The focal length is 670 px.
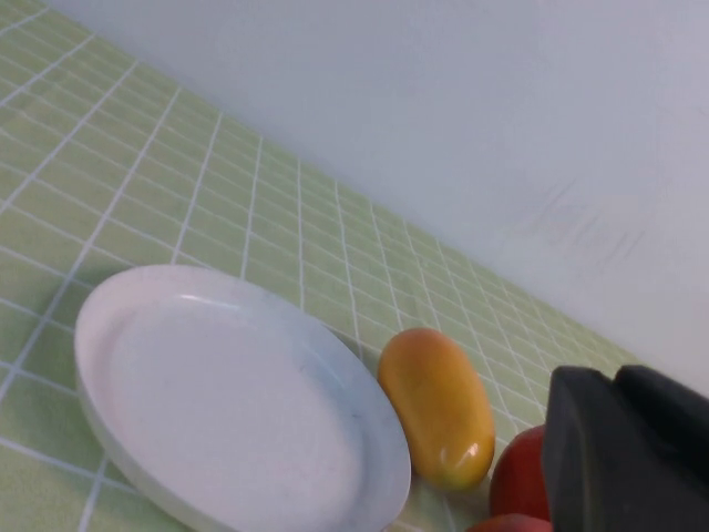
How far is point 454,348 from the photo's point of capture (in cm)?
42.8

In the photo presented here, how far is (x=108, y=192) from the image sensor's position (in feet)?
1.49

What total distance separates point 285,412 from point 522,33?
513 millimetres

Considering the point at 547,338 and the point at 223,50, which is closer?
the point at 223,50

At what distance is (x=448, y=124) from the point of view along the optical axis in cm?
73.9

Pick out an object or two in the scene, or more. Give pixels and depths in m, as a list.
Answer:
- white plate [101, 411]: 0.269 m
- mango [438, 407]: 0.389 m
- apple [521, 471]: 0.373 m

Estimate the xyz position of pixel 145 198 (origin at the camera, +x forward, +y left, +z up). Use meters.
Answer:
(0.476, 0.145, 0.058)

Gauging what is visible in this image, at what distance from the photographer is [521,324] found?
74.3cm

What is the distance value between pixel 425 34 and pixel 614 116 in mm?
227

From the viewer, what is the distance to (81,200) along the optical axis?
0.43 metres

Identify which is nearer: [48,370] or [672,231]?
[48,370]

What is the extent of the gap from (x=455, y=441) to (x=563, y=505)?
12.64 inches

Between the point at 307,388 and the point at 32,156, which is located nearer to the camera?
the point at 307,388

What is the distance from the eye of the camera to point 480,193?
0.78 m

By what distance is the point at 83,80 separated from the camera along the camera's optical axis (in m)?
0.58

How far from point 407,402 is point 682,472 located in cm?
32.7

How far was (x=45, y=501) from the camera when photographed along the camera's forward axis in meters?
0.25

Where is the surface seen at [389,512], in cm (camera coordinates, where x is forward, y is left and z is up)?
(32.7, -1.9, -11.2)
